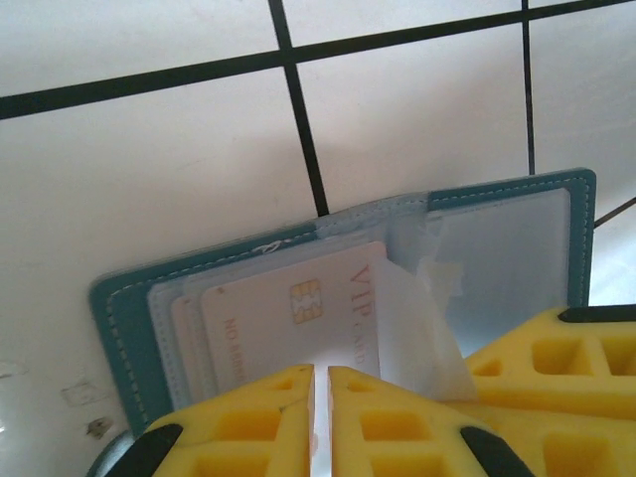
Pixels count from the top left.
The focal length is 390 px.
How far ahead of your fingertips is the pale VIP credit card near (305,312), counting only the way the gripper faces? 0.023 m.
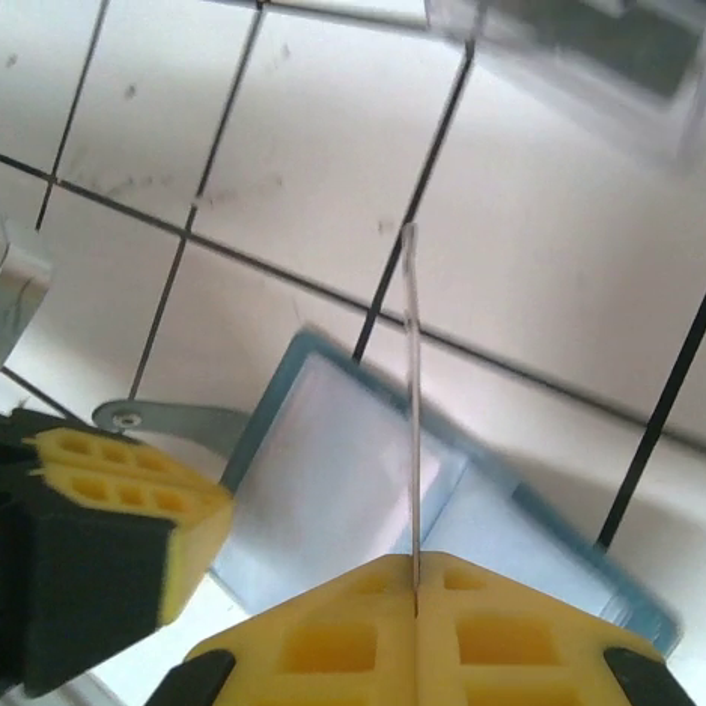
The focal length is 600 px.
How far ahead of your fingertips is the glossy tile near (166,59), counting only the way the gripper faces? 0.230 m.
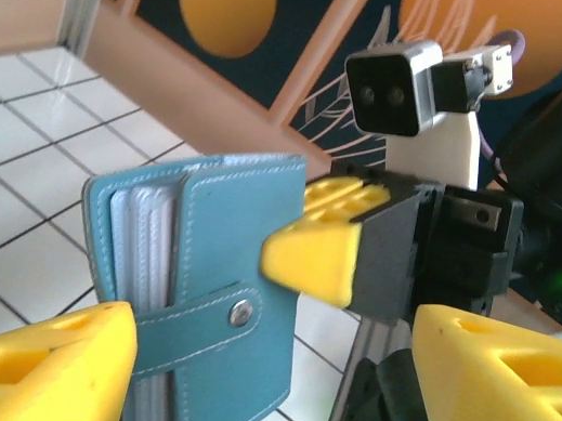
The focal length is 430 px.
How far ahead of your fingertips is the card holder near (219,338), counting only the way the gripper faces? 0.037 m.
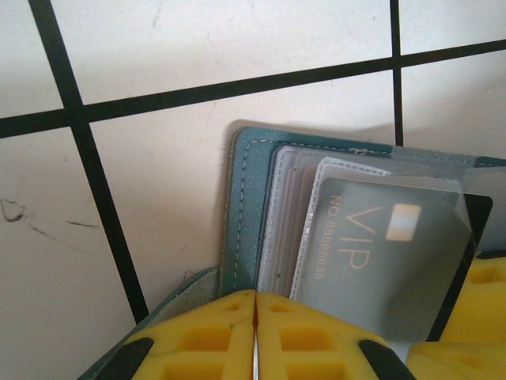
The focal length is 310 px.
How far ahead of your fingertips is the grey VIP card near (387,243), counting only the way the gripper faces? 0.007 m.
